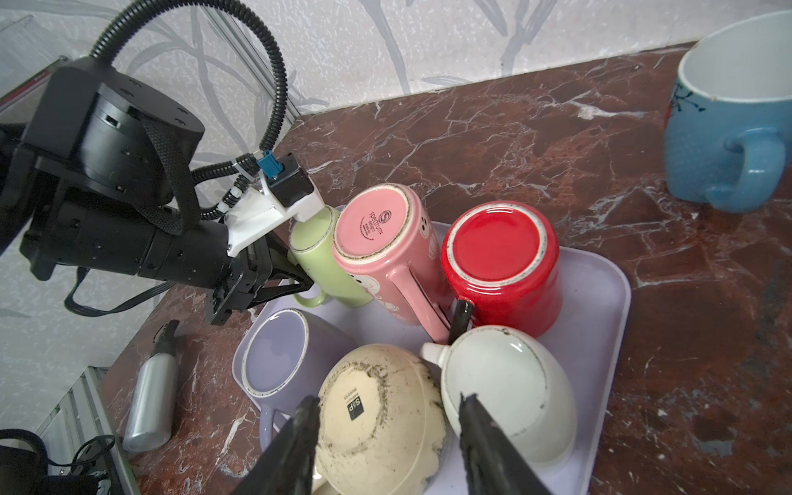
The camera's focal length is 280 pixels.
First claim: the cream mug at x=368, y=445 is closer to the camera than the inverted green mug at x=316, y=252. Second claim: the inverted green mug at x=316, y=252 is closer to the camera than the cream mug at x=368, y=445. Which should be rejected, the first claim or the second claim?
The second claim.
A helper must lay a rope straight from the camera to one object. Which requires the shortest rope, the cream mug at x=368, y=445 or the inverted green mug at x=316, y=252?
The cream mug.
Would a small leftward step of the gripper, as seen by the wrist camera, shrink its side-to-side gap to the inverted green mug at x=316, y=252?
Yes.
